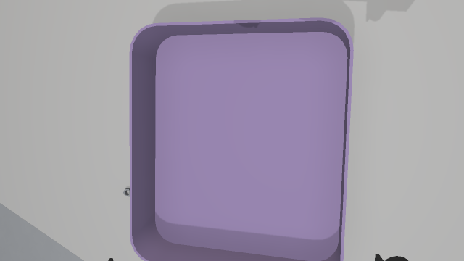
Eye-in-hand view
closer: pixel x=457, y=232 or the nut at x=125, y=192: Pixel x=457, y=232
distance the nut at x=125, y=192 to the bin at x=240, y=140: 16.7 cm
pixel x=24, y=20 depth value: 49.7 cm
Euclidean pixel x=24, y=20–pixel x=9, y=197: 24.6 cm
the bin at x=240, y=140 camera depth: 43.0 cm
